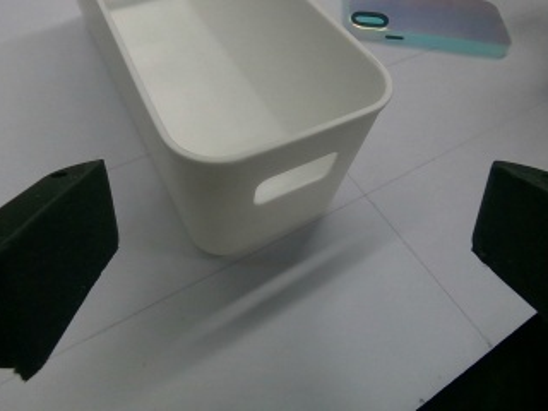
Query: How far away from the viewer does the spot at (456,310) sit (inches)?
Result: I'd say 8.0 inches.
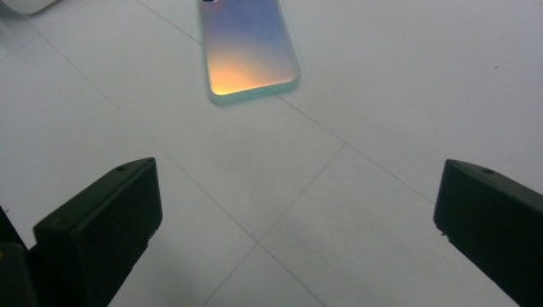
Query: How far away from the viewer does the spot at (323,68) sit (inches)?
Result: I'd say 9.1 inches.
